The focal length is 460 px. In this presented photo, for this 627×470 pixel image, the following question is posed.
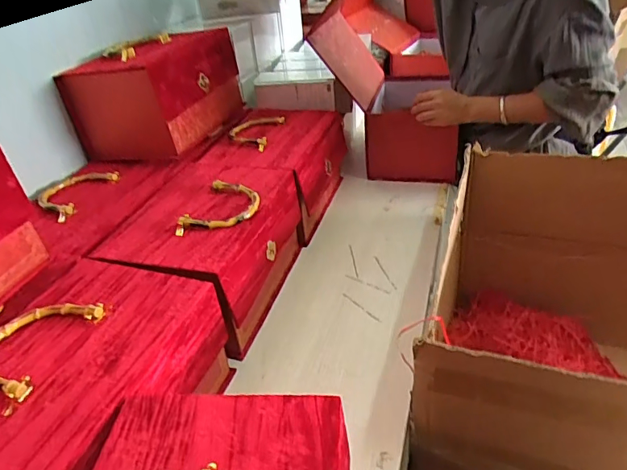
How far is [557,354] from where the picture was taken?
78.5cm

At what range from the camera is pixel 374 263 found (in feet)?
2.879

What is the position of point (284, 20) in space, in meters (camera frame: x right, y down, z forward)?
(-0.080, -0.584, 1.265)

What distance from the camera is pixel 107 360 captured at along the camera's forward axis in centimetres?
50.7

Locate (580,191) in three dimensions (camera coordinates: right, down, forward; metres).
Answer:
(0.471, -0.076, 0.820)

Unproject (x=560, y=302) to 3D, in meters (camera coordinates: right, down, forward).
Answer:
(0.522, 0.142, 0.983)

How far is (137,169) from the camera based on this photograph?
2.952 ft

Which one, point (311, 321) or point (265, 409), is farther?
point (311, 321)

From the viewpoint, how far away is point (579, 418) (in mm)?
473

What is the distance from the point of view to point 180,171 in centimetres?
87.3

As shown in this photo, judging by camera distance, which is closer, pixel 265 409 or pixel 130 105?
pixel 265 409

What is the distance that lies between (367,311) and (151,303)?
352 millimetres

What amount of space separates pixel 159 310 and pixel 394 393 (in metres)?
0.330

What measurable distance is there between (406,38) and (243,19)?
2.170 ft

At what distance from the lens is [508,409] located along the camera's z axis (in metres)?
0.503

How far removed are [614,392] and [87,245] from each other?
672 mm

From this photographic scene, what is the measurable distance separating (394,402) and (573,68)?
63.6cm

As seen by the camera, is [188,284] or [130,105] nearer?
[188,284]

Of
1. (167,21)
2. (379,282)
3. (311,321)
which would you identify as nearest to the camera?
(311,321)

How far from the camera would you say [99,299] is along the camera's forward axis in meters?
0.588

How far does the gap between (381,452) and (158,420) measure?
0.915 feet

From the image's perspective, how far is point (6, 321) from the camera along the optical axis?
1.848ft

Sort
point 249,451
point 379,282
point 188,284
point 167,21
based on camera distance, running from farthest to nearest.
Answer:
point 167,21, point 379,282, point 188,284, point 249,451
